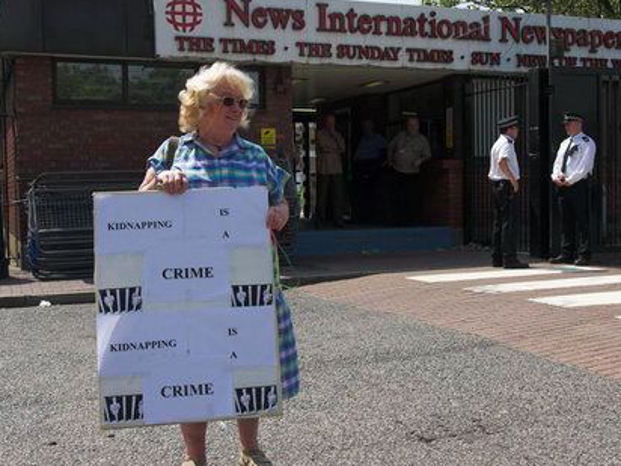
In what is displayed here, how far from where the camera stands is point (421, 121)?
52.3ft

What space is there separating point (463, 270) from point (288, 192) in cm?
293

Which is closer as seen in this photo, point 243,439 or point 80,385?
point 243,439

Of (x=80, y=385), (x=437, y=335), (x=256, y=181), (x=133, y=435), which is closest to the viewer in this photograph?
(x=256, y=181)

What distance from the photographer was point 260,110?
13.7 metres

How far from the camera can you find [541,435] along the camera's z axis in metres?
4.15

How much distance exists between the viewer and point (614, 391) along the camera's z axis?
4.85 meters

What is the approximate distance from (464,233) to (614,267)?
4.11 metres

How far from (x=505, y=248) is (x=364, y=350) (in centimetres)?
502

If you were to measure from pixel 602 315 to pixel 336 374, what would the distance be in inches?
109

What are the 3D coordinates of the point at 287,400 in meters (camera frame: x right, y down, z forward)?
(-0.14, 0.99, 5.00)

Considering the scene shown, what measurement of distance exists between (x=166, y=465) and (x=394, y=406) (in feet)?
4.57

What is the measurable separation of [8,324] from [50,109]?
17.1ft

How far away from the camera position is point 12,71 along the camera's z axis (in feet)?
41.9

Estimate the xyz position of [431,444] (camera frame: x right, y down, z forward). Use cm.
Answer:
(59, 103, 410)

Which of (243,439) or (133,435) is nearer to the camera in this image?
(243,439)

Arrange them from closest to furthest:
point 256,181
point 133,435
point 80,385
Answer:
point 256,181
point 133,435
point 80,385

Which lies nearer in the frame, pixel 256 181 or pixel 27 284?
pixel 256 181

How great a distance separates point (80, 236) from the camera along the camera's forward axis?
1133cm

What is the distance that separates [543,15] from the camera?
14790 millimetres

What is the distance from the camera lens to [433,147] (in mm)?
15460

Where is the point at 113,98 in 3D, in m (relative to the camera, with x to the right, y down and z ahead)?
(-2.99, -2.05, 12.95)

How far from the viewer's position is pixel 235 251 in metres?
3.49
